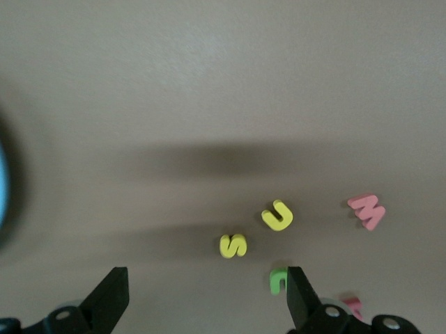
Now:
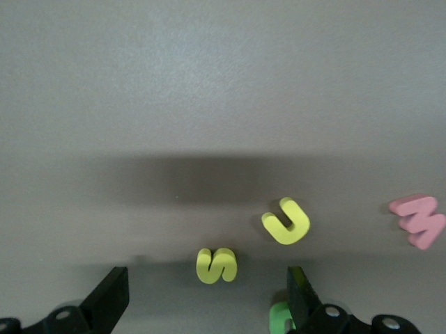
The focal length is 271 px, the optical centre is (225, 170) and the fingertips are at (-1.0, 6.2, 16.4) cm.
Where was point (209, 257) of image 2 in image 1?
[228, 240]
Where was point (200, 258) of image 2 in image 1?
[222, 241]
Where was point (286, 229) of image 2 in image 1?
[277, 220]
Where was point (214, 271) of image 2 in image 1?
[231, 249]
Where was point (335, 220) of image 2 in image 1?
[310, 213]
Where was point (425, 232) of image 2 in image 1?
[371, 219]
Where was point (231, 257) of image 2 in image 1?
[243, 240]
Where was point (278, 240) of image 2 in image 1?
[272, 228]
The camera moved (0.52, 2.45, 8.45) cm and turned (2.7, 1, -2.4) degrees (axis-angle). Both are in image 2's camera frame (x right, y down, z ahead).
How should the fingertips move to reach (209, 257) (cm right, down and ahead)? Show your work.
Match in image 1: (228, 240)
Lens distortion: small
Corrected for the turn = (228, 240) rotated by (-2.7, -1, 2.4) degrees = (220, 254)
Parallax in x = 220 - 209 = 11 px
Pixels from centre = 220 - 225 = -5 px
Depth = (focal length × move right - pixels from centre × move ahead) / parallax = (271 × 0.52 - (-5) × 8.45) / 11 = (140.92 - (-42.25)) / 11 = 183.17 / 11 = 16.7 cm
Right of the camera = (x - centre x) × depth / focal length = (209 - 225) × 16.7 / 271 = -1.0 cm
Down from the camera = (y - centre y) × depth / focal length = (257 - 170) × 16.7 / 271 = 5.4 cm
Offset = (right, down, depth) - fingertips = (-1.0, 5.4, 16.7) - (-1.0, 6.2, 16.4) = (0.0, -0.8, 0.3) cm
If I closed now, would that point be between the fingertips? yes
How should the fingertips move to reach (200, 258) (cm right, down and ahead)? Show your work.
Match in image 1: (222, 241)
Lens distortion: small
Corrected for the turn = (222, 241) rotated by (-2.7, -1, 2.4) degrees = (214, 255)
Parallax in x = 214 - 200 = 14 px
Pixels from centre = 214 - 225 = -11 px
Depth = (focal length × move right - pixels from centre × move ahead) / parallax = (271 × 0.52 - (-11) × 8.45) / 14 = (140.92 - (-92.95)) / 14 = 233.87 / 14 = 16.7 cm
Right of the camera = (x - centre x) × depth / focal length = (200 - 225) × 16.7 / 271 = -1.5 cm
Down from the camera = (y - centre y) × depth / focal length = (258 - 170) × 16.7 / 271 = 5.4 cm
Offset = (right, down, depth) - fingertips = (-1.5, 5.4, 16.7) - (-1.0, 6.2, 16.4) = (-0.5, -0.8, 0.3) cm
If I closed now, would that point be between the fingertips? yes
